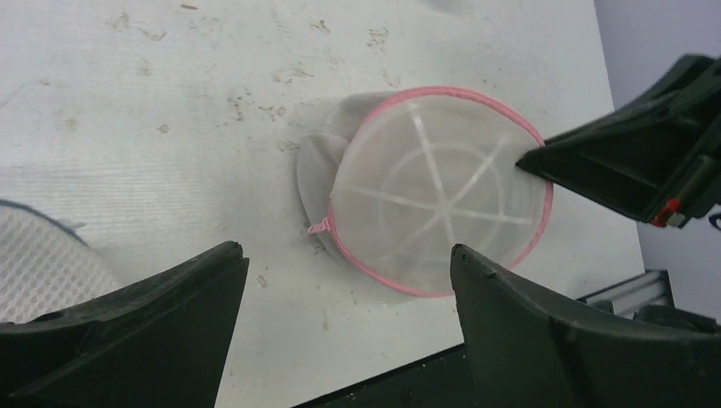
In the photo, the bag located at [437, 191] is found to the right of the gripper.
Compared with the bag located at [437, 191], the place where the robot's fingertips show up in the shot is lower.
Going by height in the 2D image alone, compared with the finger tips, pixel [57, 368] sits lower.
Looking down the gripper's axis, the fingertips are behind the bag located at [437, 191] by 8 cm.
